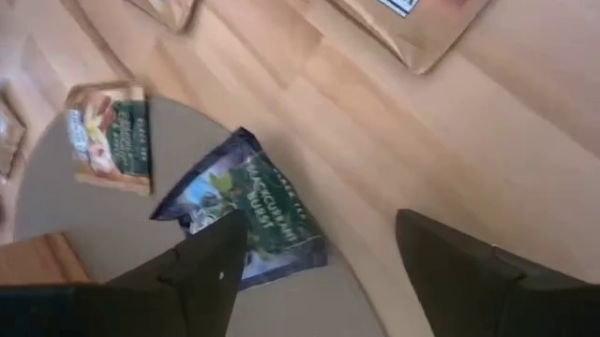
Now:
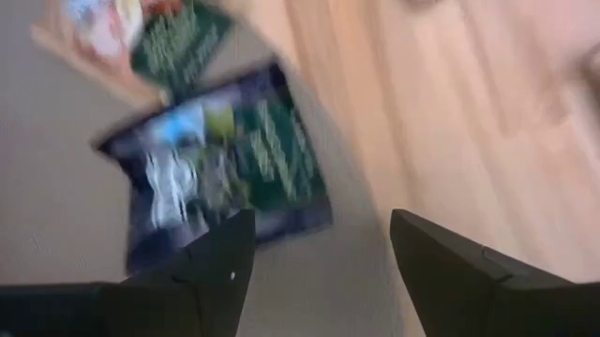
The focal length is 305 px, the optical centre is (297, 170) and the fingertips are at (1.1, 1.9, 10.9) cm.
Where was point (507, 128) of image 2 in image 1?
[283, 81]
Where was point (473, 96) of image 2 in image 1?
[251, 73]
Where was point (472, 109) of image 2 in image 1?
[254, 83]
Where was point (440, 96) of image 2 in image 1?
[232, 90]
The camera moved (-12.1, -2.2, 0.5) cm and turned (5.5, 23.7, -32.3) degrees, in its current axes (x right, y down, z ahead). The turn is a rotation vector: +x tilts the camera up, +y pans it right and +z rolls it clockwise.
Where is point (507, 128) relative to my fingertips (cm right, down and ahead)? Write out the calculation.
Match in image 1: (283, 81)
Lens distortion: small
Corrected for the turn = (283, 81) rotated by (-5.5, -23.7, 32.3) degrees = (203, 76)
Parallax in x = 203 − 507 = -304 px
Pixels from centre = 203 − 297 = -94 px
Depth = (focal length × move right − pixels from centre × move ahead) ÷ parallax = (305 × (-12.1) − (-94) × 0.5) ÷ (-304) = (-3690.5 − (-47)) ÷ (-304) = -3643.5 ÷ (-304) = 12.0 cm
Right of the camera = (x − centre x) × depth ÷ focal length = (507 − 297) × 12.0 ÷ 305 = 8.3 cm
Down from the camera = (y − centre y) × depth ÷ focal length = (128 − 170) × 12.0 ÷ 305 = -1.7 cm
From the fingertips = (right, down, depth) − fingertips = (8.3, -1.7, 12.0) − (1.1, 1.9, 10.9) = (7.2, -3.6, 1.1) cm
Would closing now pinch that exact spot? no
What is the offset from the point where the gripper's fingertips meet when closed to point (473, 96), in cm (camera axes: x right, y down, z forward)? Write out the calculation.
Match in image 1: (251, 73)
Lens distortion: small
Corrected for the turn = (251, 73) rotated by (-5.5, -23.7, 32.3) degrees = (177, 47)
Parallax in x = 177 − 473 = -296 px
Pixels from centre = 177 − 297 = -120 px
Depth = (focal length × move right − pixels from centre × move ahead) ÷ parallax = (305 × (-12.1) − (-120) × 0.5) ÷ (-296) = (-3690.5 − (-60)) ÷ (-296) = -3630.5 ÷ (-296) = 12.3 cm
Right of the camera = (x − centre x) × depth ÷ focal length = (473 − 297) × 12.3 ÷ 305 = 7.1 cm
Down from the camera = (y − centre y) × depth ÷ focal length = (96 − 170) × 12.3 ÷ 305 = -3.0 cm
From the fingertips = (right, down, depth) − fingertips = (7.1, -3.0, 12.3) − (1.1, 1.9, 10.9) = (6.0, -4.9, 1.4) cm
Would closing now pinch that exact spot? no
